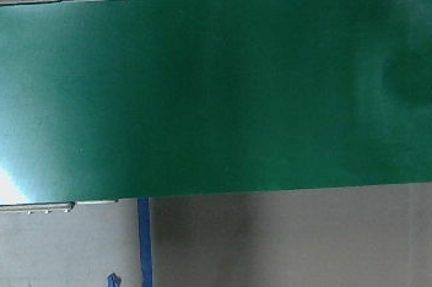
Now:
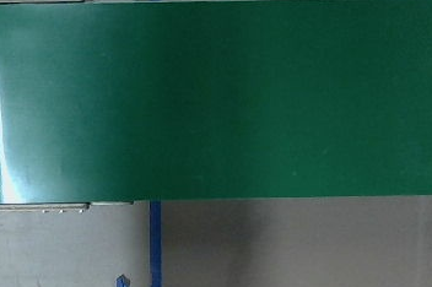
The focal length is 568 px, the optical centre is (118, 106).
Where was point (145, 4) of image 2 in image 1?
[123, 1]
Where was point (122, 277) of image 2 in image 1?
[112, 276]
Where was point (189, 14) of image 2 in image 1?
[166, 9]
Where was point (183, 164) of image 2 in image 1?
[166, 161]
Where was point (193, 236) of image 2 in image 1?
[182, 232]
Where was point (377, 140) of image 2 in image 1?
[360, 129]
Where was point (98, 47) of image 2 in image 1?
[76, 46]
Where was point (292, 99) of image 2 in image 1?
[273, 92]
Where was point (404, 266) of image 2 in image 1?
[396, 255]
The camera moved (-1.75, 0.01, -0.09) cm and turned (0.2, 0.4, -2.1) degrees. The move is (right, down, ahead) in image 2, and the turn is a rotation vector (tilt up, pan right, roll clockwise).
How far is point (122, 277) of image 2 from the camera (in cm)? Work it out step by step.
In image 1: (112, 276)
Lens distortion: small
Corrected for the turn = (112, 276) rotated by (-0.2, -0.4, 2.1) degrees = (102, 278)
Disparity in x = 102 - 122 = -20 px
Pixels from centre = 102 - 118 = -16 px
Depth = (focal length * move right - pixels from centre * move ahead) / disparity = (568 * (-1.75) - (-16) * (-0.09)) / (-20) = (-994 - 1.44) / (-20) = -995.44 / (-20) = 49.8 cm
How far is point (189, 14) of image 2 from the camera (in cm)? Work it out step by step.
In image 1: (166, 9)
Lens distortion: small
Corrected for the turn = (166, 9) rotated by (-0.2, -0.4, 2.1) degrees = (165, 13)
Disparity in x = 165 - 189 = -24 px
Pixels from centre = 165 - 118 = 47 px
Depth = (focal length * move right - pixels from centre * move ahead) / disparity = (568 * (-1.75) - 47 * (-0.09)) / (-24) = (-994 - (-4.23)) / (-24) = -989.77 / (-24) = 41.2 cm
